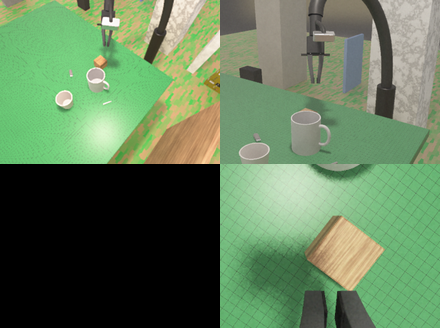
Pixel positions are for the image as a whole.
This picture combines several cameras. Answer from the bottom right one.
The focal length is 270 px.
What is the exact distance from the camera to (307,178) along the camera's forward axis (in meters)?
0.309

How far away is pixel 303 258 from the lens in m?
0.319

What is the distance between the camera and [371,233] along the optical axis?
0.327 metres

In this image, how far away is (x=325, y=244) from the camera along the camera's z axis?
0.265 m

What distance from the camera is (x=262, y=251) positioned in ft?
1.019
